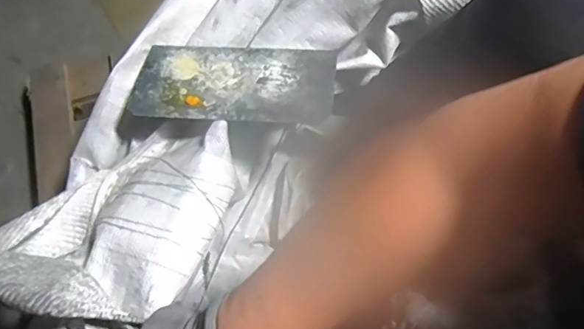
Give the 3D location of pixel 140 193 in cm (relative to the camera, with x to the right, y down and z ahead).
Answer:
(-16.1, 3.1, 52.9)

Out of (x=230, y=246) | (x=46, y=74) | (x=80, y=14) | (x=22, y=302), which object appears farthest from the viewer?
(x=80, y=14)

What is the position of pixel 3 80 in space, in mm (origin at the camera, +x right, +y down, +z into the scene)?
(-509, -149, 883)

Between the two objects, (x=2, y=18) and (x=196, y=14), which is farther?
(x=2, y=18)

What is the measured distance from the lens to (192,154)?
0.541 m

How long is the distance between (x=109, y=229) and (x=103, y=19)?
0.541m

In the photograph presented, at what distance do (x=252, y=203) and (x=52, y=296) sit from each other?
333 mm

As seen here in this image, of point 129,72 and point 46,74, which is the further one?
point 46,74

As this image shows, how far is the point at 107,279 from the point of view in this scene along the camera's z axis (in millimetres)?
490

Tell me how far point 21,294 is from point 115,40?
1.855 feet

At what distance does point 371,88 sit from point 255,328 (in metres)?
0.422

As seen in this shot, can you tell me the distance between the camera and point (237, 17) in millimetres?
611

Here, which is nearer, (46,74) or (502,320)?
(502,320)

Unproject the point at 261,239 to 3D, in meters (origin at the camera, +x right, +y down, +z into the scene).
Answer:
(-0.044, 0.109, 0.715)

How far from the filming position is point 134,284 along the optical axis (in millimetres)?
487

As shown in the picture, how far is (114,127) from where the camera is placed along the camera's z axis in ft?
2.041

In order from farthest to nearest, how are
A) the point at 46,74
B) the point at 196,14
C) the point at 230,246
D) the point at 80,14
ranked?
the point at 80,14
the point at 46,74
the point at 230,246
the point at 196,14

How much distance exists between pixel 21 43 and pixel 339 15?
633 mm

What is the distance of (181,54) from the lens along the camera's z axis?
2.008ft

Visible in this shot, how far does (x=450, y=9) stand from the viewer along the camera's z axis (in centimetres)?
52.9

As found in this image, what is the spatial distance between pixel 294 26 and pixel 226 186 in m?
0.214

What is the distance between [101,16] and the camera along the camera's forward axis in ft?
2.976

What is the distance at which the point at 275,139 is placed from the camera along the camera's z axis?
742mm
